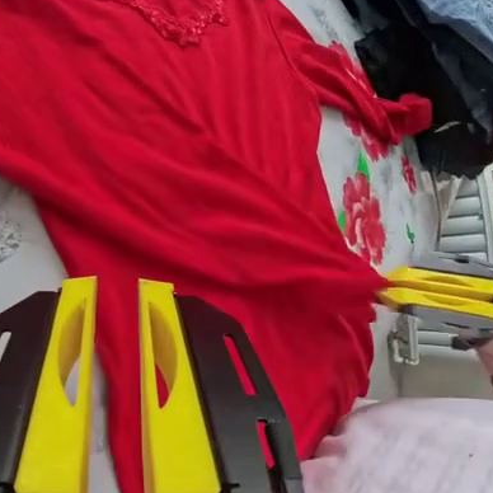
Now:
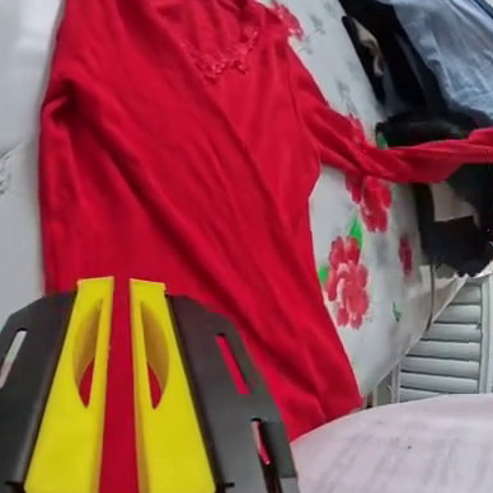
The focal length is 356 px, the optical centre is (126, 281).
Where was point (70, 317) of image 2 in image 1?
moved
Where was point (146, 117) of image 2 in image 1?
[143, 110]
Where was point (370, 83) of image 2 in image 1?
[341, 0]
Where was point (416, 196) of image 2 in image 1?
hidden
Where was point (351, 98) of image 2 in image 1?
[329, 23]
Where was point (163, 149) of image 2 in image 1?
[168, 142]
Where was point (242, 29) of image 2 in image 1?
out of view
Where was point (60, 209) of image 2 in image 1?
[82, 246]
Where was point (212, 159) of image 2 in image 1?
[219, 137]
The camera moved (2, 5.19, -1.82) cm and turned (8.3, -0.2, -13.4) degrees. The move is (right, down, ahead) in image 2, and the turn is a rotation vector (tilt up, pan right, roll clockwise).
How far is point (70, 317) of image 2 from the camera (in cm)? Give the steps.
Match in image 1: it moved, so can't triangulate
Depth by eye: about 10.2 cm
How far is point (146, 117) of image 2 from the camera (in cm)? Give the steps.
Match in image 1: (143, 110)
Lens distortion: too large to triangulate
Depth by eye: about 26.9 cm
